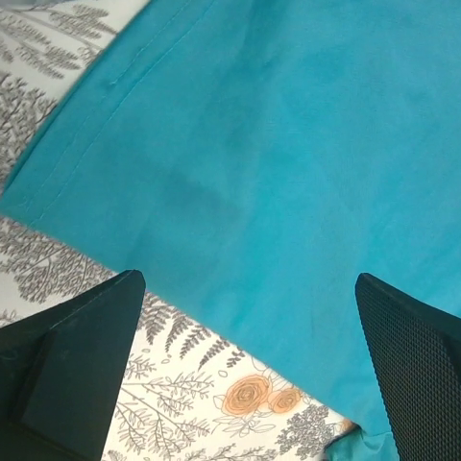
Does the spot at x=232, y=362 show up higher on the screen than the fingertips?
No.

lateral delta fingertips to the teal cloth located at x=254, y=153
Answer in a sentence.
I need to move sideways to line up with the teal cloth located at x=254, y=153, and the move is 0.3 cm right.

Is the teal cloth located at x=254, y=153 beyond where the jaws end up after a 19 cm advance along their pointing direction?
no

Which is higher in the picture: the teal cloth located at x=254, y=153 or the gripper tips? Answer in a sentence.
The teal cloth located at x=254, y=153 is higher in the picture.

